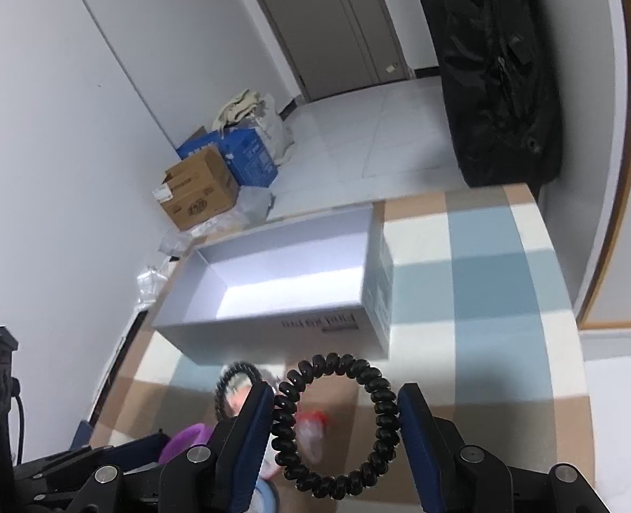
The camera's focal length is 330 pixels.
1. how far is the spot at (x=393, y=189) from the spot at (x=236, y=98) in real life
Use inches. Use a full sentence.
A string stretched from the spot at (x=236, y=98) to the spot at (x=393, y=189) would measure 34.9 in.
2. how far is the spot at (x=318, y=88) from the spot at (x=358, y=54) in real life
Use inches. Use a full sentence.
A string stretched from the spot at (x=358, y=54) to the spot at (x=318, y=88) would measure 17.3 in.
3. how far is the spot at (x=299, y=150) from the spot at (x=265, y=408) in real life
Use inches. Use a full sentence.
A string stretched from the spot at (x=265, y=408) to the spot at (x=299, y=150) would measure 69.0 in.
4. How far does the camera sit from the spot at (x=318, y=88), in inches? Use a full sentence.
From the lens, the spot at (x=318, y=88) is about 94.5 in away.
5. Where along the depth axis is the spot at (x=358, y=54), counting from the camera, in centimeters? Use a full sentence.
The spot at (x=358, y=54) has a depth from the camera of 210.7 cm.
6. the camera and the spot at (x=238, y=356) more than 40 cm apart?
No
